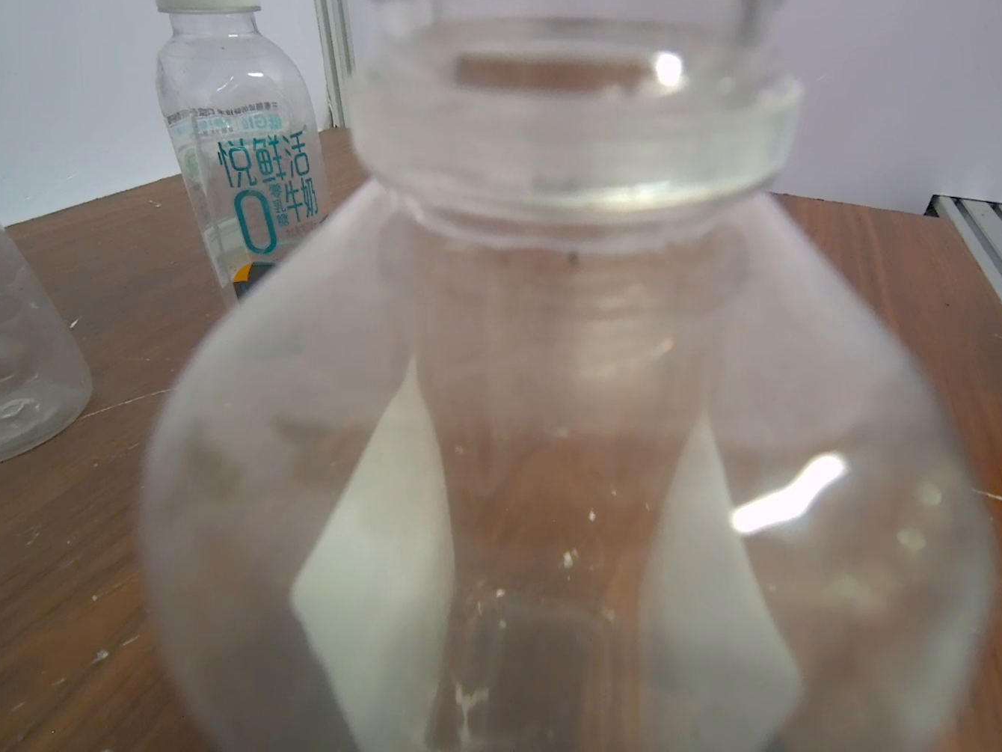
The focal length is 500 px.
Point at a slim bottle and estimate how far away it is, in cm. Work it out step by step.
Pixel: (237, 108)
Opposite edges: (170, 136), (308, 92)
Apparent size = √((308 − 170)² + (136 − 92)²) = 145 px
Real size ≈ 6.3 cm
Distance = focal length × real size ÷ apparent size = 500 × 6.3 ÷ 145 = 21.7 cm
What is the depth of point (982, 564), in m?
0.18
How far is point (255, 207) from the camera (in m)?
0.24
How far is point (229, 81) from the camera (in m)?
0.22
